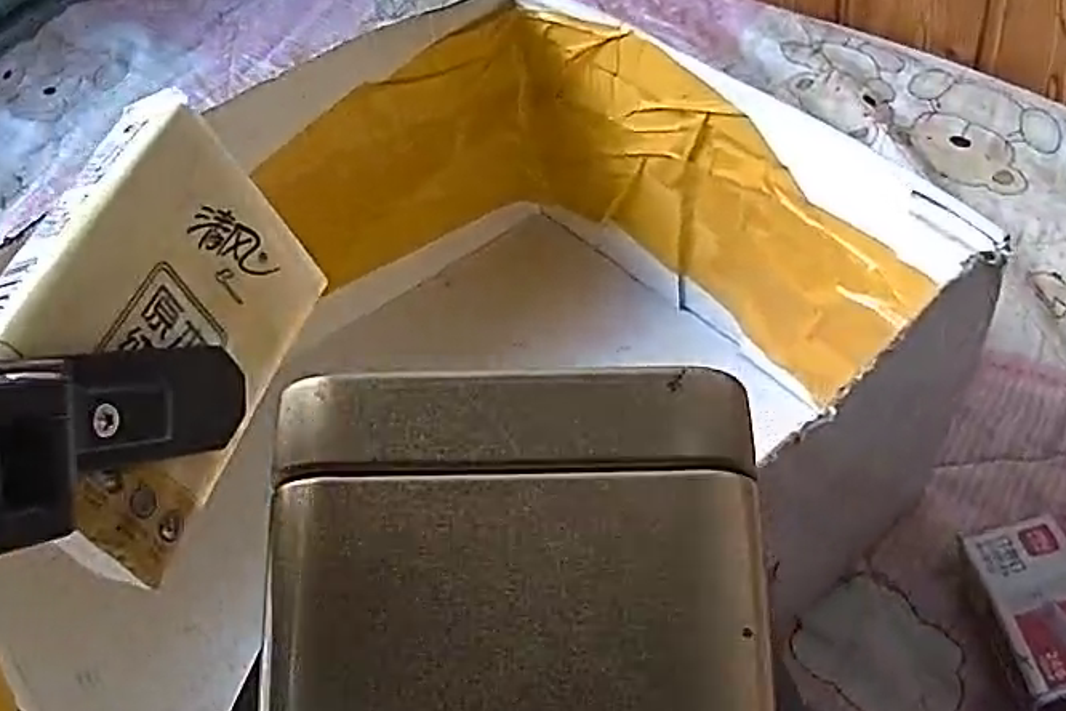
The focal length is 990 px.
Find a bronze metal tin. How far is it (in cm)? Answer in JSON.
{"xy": [512, 665], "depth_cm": 8.0}
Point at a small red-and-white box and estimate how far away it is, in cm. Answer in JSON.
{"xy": [1049, 617], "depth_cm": 27.6}
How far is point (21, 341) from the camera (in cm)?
13.9
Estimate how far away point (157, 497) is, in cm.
15.6
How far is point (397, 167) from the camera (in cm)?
38.9
